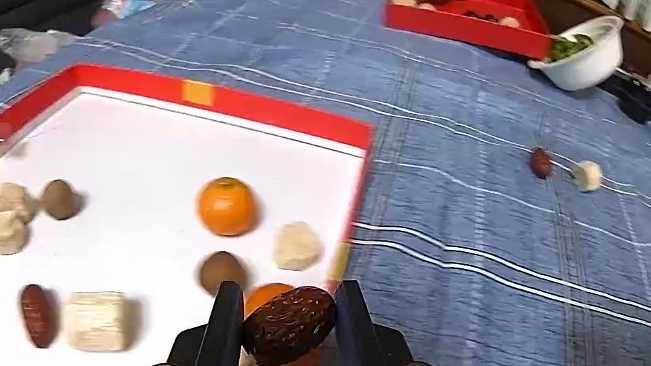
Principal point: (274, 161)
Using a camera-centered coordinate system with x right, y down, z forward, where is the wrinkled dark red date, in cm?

(0.3, 3.7, 11.0)

